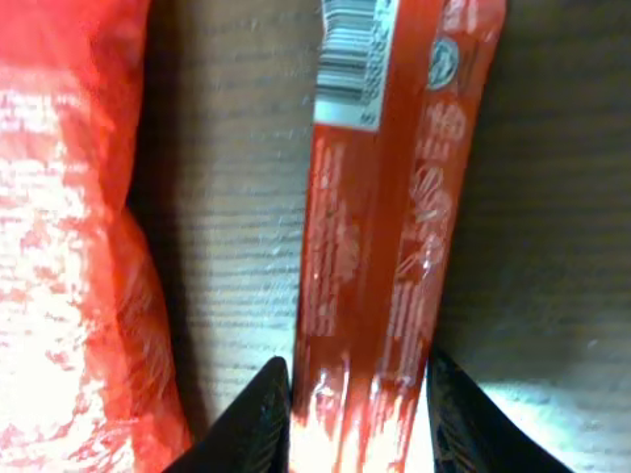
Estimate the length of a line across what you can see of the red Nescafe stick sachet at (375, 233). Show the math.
Physical size ≈ 2.6 cm
Edge pixels: (306, 228), (450, 240)
Size in the image = √((450 − 306)² + (240 − 228)²) = 144 px
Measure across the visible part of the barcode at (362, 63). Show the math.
Physical size ≈ 1.1 cm
Edge pixels: (319, 61), (388, 65)
Size in the image = √((388 − 319)² + (65 − 61)²) = 69 px
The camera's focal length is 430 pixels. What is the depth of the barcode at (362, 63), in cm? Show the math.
Distance from the camera = focal length × physical size / size in the image = 430 × 1.1 / 69 = 6.9 cm
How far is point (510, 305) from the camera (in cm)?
8.8
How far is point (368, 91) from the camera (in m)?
0.071
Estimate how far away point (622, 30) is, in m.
0.071
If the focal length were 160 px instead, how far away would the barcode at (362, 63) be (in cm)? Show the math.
Distance from the camera = focal length × physical size / size in the image = 160 × 1.1 / 69 = 2.6 cm
